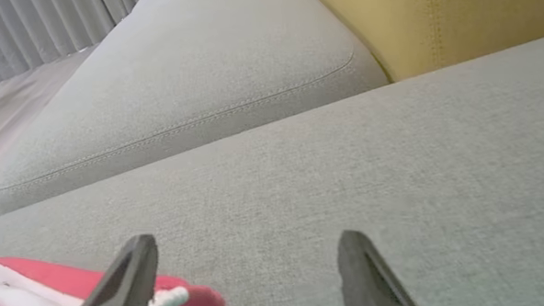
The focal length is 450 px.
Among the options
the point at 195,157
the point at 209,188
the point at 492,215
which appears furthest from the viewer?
the point at 195,157

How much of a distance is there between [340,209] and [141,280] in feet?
0.47

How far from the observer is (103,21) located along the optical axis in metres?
3.58

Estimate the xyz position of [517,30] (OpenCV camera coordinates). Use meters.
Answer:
(0.231, -0.114, 0.458)

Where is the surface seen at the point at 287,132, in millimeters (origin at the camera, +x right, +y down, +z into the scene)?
(11, -14, 333)

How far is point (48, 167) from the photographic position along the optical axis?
559mm

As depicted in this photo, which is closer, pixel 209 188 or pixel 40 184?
pixel 209 188

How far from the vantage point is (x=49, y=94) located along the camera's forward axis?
2.64 meters

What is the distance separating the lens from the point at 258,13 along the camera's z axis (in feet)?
2.57

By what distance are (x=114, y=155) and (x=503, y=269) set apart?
1.557 feet

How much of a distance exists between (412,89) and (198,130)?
277 mm

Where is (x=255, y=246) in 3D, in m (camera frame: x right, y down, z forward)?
(-0.008, 0.045, 0.215)

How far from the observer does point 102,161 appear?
0.55m

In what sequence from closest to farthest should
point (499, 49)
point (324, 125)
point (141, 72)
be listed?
point (324, 125), point (499, 49), point (141, 72)

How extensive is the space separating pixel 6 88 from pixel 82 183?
10.768ft

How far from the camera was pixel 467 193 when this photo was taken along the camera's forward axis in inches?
8.18

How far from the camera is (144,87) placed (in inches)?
24.39

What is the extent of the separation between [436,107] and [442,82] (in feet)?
0.15

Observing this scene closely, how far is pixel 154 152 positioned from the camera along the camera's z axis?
54.4cm

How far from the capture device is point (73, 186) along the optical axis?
553 millimetres

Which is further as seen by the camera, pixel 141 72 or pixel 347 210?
pixel 141 72

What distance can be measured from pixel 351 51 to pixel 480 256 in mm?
439

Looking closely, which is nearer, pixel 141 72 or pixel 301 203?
pixel 301 203
